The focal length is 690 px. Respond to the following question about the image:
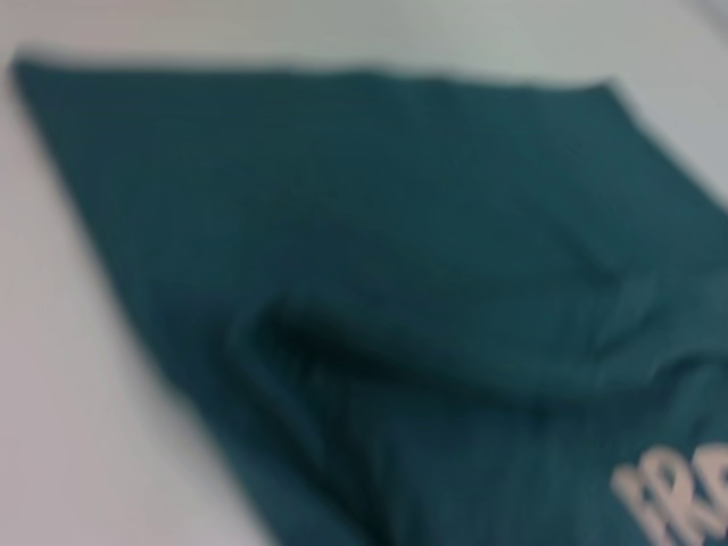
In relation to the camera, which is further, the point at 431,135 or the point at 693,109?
the point at 693,109

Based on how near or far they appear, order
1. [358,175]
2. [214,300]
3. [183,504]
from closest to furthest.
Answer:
[183,504]
[214,300]
[358,175]

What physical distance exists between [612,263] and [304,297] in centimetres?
23.9

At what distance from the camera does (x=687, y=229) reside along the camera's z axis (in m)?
0.543

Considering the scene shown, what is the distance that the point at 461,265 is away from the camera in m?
0.412

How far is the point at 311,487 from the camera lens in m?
0.284

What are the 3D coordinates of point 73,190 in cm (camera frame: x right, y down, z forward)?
(-13.7, -4.2, 33.8)

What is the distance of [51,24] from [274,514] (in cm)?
31.9

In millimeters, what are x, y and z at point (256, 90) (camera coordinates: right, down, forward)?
(-64, -120, 446)

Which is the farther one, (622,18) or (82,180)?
(622,18)

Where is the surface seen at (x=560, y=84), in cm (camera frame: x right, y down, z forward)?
(18.3, -17.4, 63.0)

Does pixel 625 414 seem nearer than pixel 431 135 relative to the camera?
Yes

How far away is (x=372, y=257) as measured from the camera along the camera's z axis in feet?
1.267

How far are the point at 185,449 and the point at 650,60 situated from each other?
2.269 ft

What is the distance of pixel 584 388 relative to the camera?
379 millimetres

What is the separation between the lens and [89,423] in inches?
10.50

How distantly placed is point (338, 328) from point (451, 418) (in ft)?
0.227

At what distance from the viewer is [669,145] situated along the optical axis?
635 millimetres

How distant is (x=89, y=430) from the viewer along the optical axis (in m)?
0.265

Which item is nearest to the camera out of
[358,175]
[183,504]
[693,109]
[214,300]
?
[183,504]

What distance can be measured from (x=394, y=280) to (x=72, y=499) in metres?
0.196

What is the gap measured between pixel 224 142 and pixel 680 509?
312 mm

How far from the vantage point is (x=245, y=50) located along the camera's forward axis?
18.62 inches
